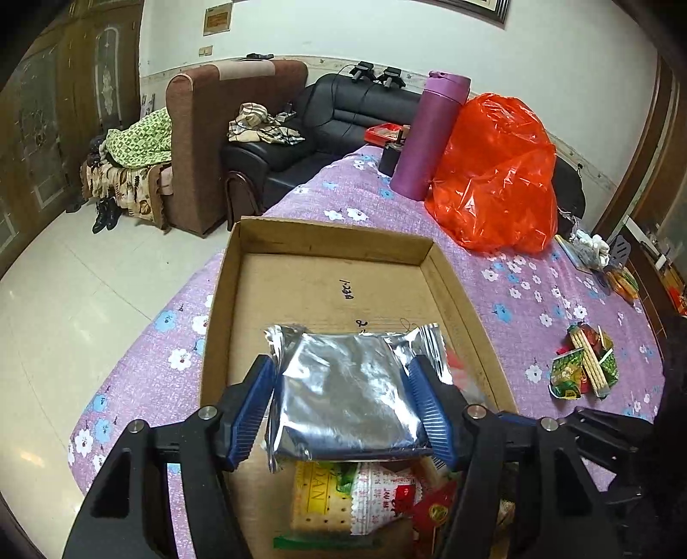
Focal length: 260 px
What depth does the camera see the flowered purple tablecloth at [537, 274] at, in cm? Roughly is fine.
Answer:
33 centimetres
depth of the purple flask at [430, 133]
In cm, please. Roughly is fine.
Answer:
32 centimetres
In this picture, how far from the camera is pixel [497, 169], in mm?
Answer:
301 millimetres
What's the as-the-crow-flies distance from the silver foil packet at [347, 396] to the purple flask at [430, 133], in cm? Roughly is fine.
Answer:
37 centimetres
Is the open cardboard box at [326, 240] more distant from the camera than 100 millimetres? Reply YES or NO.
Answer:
YES
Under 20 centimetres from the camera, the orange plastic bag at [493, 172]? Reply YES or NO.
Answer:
NO
